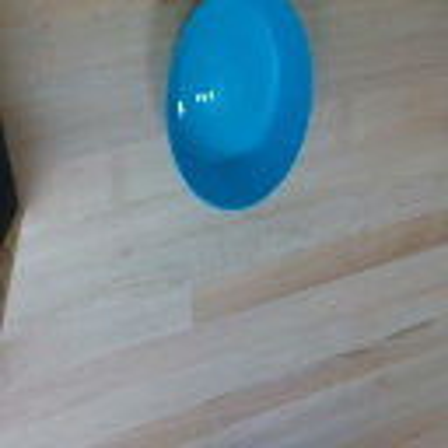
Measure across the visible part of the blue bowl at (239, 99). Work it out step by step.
True size ≈ 11.1 cm
Opposite edges: (166, 105), (309, 105)
Size in the image = 309 - 166 = 143 px
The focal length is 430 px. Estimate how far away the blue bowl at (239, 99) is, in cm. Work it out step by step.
Distance from the camera = focal length * true size / size in the image = 430 * 11.1 / 143 = 33.4 cm
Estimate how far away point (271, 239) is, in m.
0.387
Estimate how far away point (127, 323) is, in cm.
37.1
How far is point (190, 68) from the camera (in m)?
0.322
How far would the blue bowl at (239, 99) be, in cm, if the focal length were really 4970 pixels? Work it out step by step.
Distance from the camera = focal length * true size / size in the image = 4970 * 11.1 / 143 = 385.8 cm
